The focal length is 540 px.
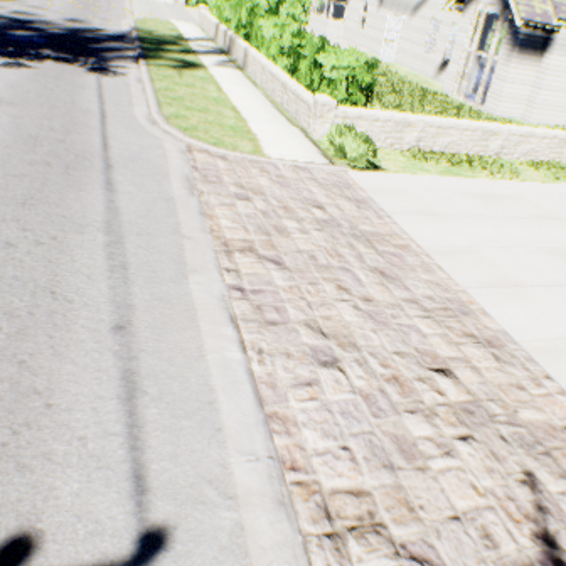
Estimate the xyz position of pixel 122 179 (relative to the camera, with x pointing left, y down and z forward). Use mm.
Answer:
(2490, -1620, 8881)

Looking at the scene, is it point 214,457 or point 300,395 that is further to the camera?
point 300,395

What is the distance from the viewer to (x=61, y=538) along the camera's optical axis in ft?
11.3

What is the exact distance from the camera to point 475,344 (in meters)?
5.94

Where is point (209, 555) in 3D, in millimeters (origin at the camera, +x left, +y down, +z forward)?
(450, 1738, 3430)

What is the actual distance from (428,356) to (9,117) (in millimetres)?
9407

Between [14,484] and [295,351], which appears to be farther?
[295,351]

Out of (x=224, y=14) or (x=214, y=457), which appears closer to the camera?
(x=214, y=457)

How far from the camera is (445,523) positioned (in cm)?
378

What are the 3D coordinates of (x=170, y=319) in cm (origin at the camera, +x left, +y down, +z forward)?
(112, 39, 568)

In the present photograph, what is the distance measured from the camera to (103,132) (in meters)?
10.9

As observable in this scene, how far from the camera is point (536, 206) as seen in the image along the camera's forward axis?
35.4 feet

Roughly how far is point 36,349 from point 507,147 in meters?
12.8

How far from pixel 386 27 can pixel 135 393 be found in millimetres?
28172

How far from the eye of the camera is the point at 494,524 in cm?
378

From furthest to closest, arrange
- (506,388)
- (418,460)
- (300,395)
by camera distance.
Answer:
(506,388) → (300,395) → (418,460)

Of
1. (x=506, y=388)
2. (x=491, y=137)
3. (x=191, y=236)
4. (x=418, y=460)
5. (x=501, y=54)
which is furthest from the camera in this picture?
(x=501, y=54)

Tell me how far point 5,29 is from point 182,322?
18086 millimetres

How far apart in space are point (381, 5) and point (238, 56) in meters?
14.9

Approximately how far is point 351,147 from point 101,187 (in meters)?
5.12

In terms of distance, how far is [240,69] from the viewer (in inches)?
750

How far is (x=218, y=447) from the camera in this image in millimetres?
4225

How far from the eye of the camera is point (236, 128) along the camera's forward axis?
1225cm
